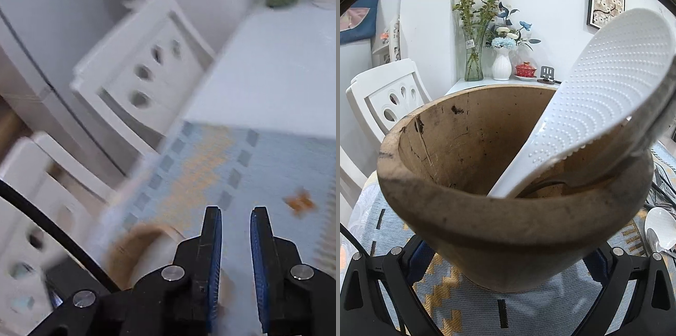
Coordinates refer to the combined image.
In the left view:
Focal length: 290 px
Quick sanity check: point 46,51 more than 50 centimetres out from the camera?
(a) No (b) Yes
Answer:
b
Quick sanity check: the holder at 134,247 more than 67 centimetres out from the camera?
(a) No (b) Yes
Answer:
a
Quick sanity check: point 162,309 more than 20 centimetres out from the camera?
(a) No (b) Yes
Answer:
a
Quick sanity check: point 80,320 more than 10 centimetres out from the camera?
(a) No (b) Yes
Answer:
a
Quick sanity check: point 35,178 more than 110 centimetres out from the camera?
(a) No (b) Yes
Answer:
a
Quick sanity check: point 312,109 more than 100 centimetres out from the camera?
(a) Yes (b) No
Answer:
b
